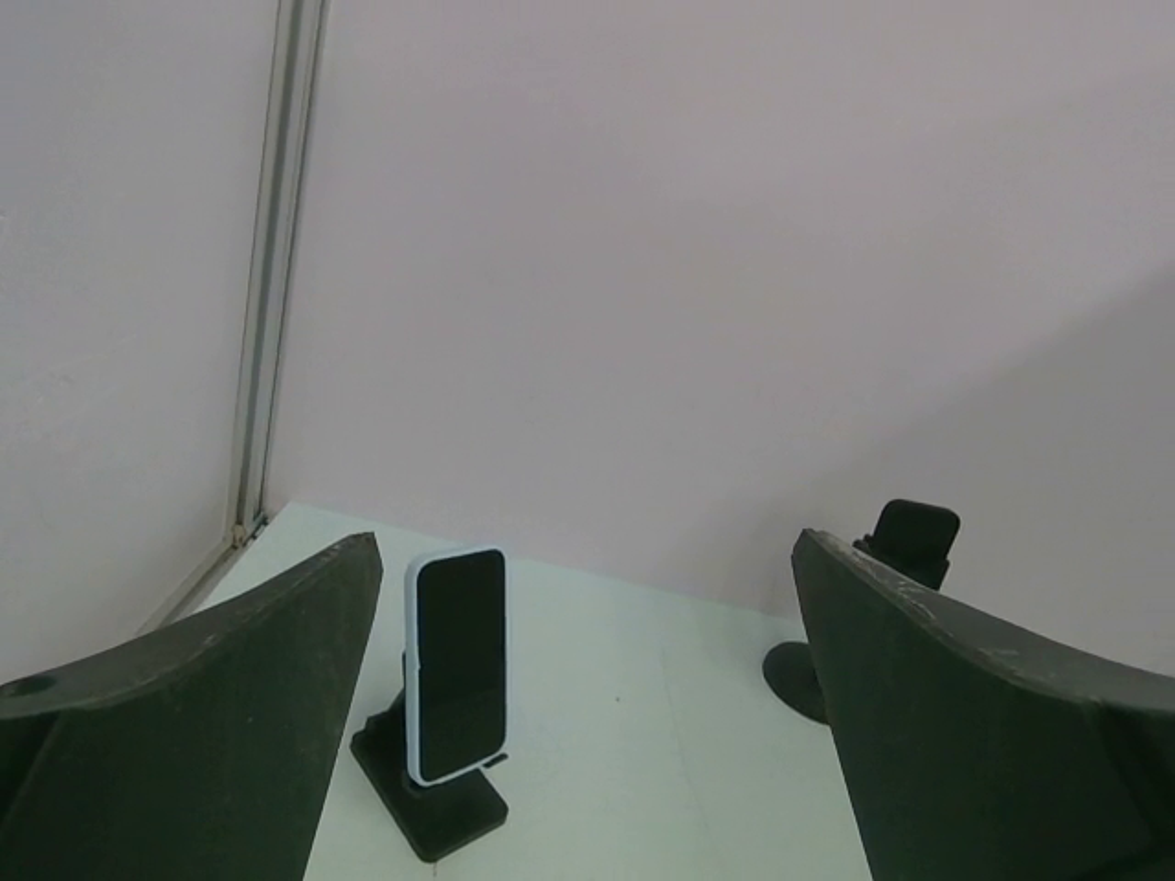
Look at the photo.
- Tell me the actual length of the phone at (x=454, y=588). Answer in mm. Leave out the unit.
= 151
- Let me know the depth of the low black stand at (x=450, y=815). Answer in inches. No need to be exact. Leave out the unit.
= 19
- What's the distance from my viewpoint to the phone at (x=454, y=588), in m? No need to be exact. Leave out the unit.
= 0.46
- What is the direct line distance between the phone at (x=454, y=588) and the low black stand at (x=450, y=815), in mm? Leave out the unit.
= 164
